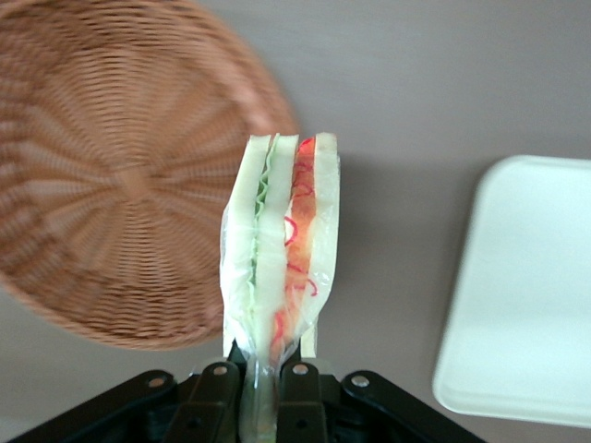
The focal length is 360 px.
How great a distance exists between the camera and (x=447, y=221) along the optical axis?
321 mm

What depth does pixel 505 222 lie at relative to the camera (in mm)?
316

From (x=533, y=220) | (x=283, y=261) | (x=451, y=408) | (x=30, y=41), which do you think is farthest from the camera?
(x=451, y=408)

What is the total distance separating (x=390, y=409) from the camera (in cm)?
9.6

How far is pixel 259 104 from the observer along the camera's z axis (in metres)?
0.253

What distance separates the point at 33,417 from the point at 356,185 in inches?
18.22

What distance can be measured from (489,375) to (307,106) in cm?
32.3

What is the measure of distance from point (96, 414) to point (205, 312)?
0.748 ft

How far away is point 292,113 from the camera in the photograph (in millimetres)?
300

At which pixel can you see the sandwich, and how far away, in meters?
[281, 248], 0.138 meters

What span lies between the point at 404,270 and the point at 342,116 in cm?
15.3

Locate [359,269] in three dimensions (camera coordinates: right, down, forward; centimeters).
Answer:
(5.8, 4.1, 34.0)

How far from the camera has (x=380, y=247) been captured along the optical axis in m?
0.333

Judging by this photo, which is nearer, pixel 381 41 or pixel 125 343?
pixel 381 41

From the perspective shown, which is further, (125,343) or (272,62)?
(125,343)

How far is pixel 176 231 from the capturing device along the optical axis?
329 millimetres

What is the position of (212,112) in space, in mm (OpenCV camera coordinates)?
(-70, -93, 292)

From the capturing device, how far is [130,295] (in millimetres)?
348

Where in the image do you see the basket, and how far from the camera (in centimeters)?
(111,165), 31.4 centimeters
